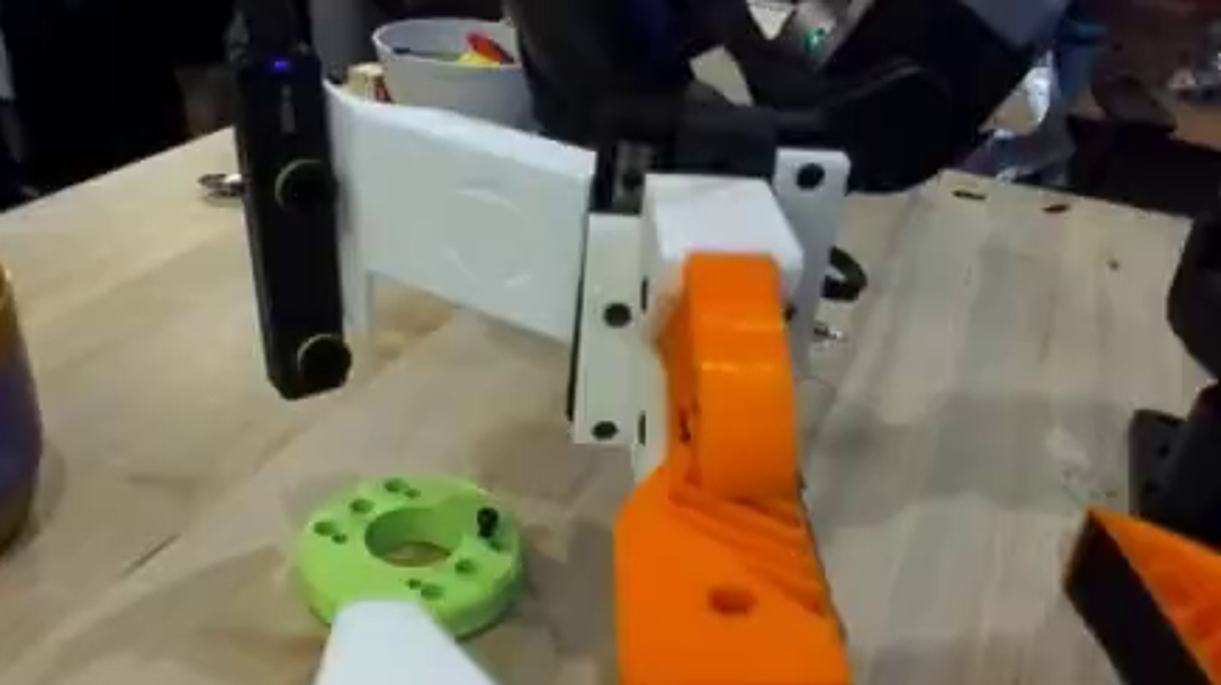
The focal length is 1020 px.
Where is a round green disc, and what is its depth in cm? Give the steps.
Pixel: (416, 543)
Edge pixels: (298, 557), (520, 557)
Span in pixels = 520 - 298 = 222 px
Physical span ≈ 8.5 cm
Distance = focal length · physical span / span in pixels = 1020 · 8.5 / 222 = 39.1 cm
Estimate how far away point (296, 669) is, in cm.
37.2
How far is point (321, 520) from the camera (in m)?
0.409
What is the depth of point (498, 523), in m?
0.417
